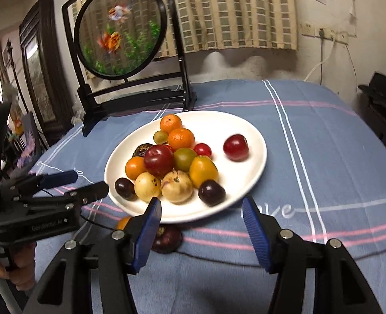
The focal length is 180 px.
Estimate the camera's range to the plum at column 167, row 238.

Somewhere near 17.1 cm.

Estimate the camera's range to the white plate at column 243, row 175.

Somewhere near 23.3 cm.

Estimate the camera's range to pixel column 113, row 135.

Somewhere near 40.5 cm.

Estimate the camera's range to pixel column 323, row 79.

Somewhere near 77.9 cm.

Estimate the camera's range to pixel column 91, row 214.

Somewhere near 23.3 cm.

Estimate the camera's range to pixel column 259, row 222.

Somewhere near 8.8 cm.

